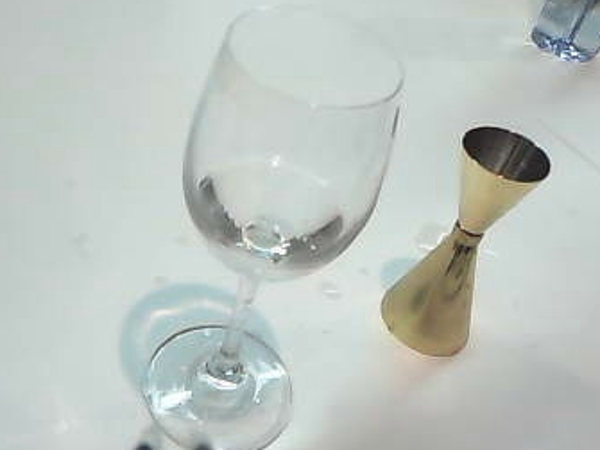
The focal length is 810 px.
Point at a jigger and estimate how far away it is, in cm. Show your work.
Pixel: (425, 309)
Endpoints: (412, 346), (517, 134)
Apparent span = √((517 - 412)² + (346 - 134)²) = 237 px
True span ≈ 13.3 cm
Distance = focal length × true span / apparent span = 810 × 13.3 / 237 = 45.5 cm
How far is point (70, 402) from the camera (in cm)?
38.5
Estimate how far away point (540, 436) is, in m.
0.424
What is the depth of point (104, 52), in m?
0.617
